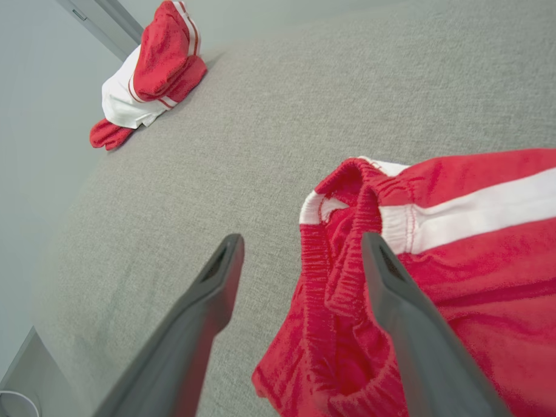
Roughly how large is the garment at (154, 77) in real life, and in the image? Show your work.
Actual size ≈ 22.0 cm
Opposite edges: (105, 146), (193, 24)
Size in the image = √((193 − 105)² + (146 − 24)²) = 150 px
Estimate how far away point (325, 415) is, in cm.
13.4
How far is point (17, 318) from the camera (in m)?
0.913
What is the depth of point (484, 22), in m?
0.221
